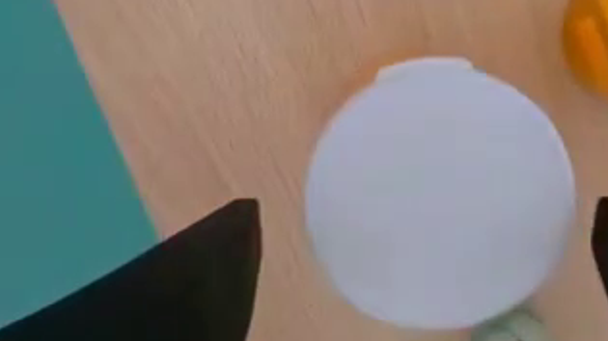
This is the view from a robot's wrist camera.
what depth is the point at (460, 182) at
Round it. Around 9 centimeters.
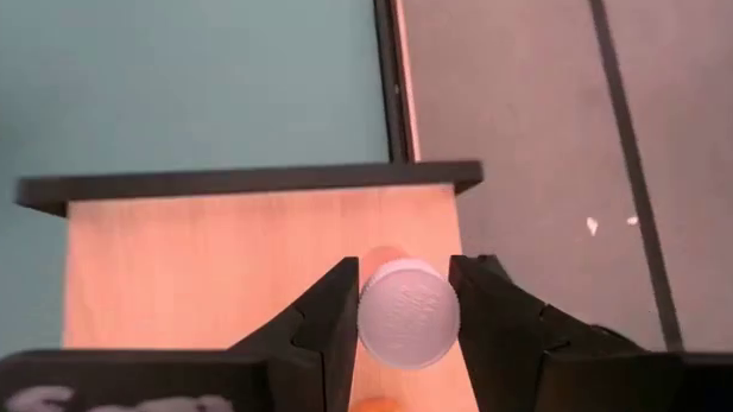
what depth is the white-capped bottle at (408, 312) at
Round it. Around 9 centimeters.
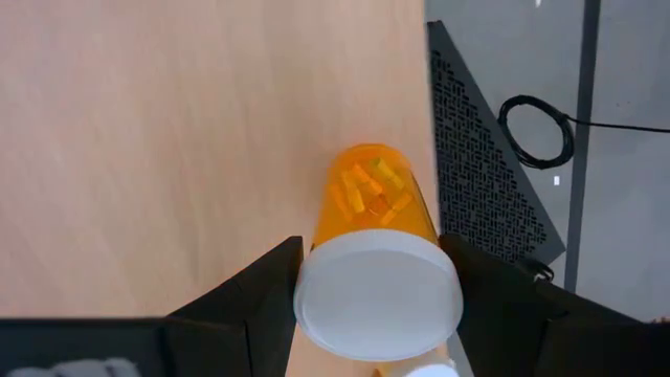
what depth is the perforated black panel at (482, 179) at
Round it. Around 67 centimeters.
